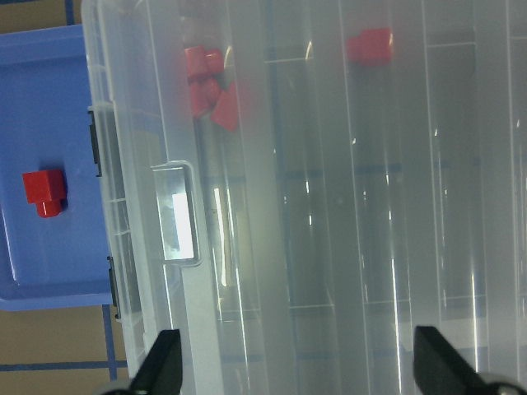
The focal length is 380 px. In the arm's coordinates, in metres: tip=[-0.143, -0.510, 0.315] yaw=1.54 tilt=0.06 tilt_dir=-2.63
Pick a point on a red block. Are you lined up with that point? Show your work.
Red block: at (44, 184)
Going straight down, the gripper lands at: (285, 230)
Error right in the image ≈ -0.281 m
Error up in the image ≈ 0.062 m
Image right, in the arm's axes = (cos(yaw), sin(yaw)) = (cos(1.54), sin(1.54)) = (0.031, 1.000)
Image up, in the arm's axes = (-sin(yaw), cos(yaw)) = (-1.000, 0.031)
Move = error right * image right + error up * image up = -0.281 * (0.031, 1.000) + 0.062 * (-1.000, 0.031) = (-0.071, -0.279) m
New position = tip + move = (-0.143, -0.510) + (-0.071, -0.279) = (-0.214, -0.789) m
Length of the move = sqrt((-0.071)^2 + (-0.279)^2) = 0.288 m
Lined up (within 0.02 m)? 0.288 >= 0.02, so no
